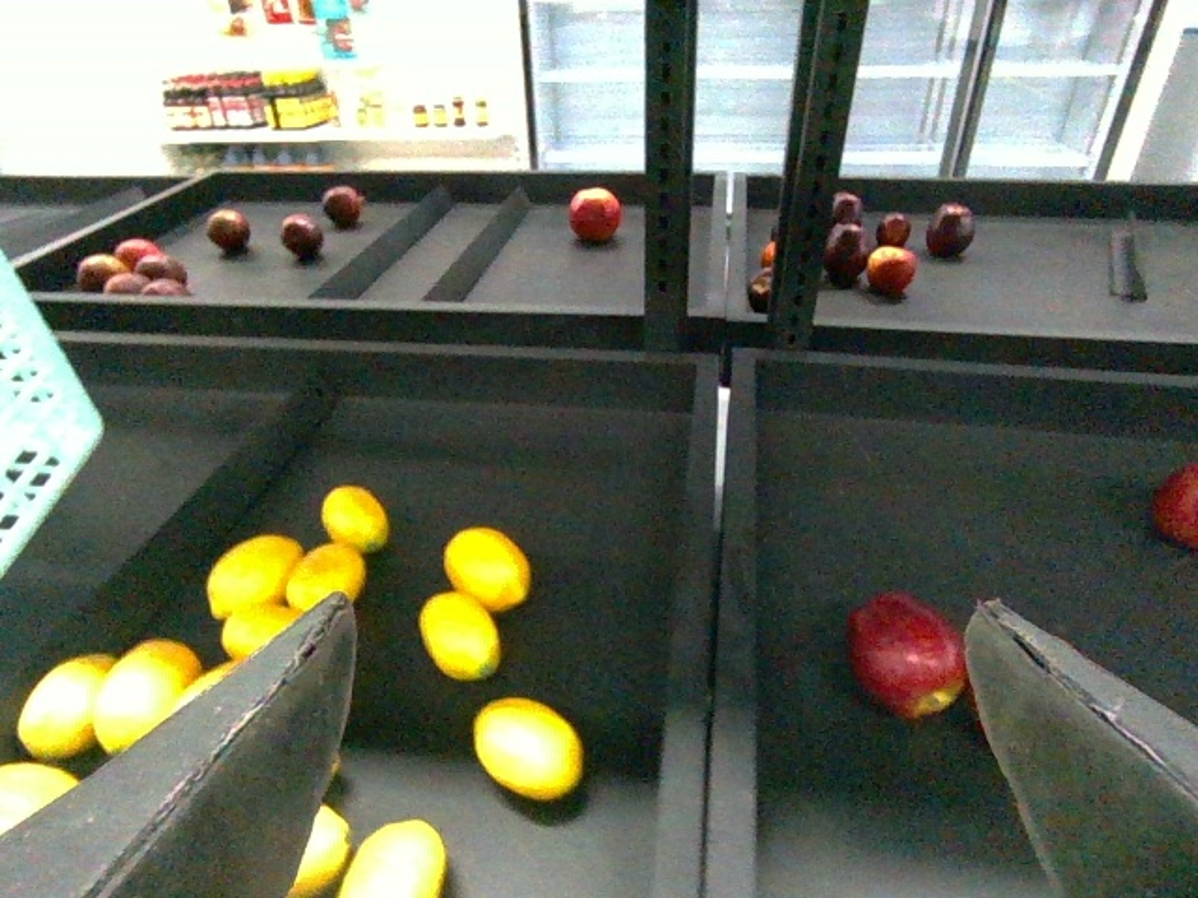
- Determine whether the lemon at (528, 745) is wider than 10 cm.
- no
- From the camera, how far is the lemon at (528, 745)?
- 496 mm
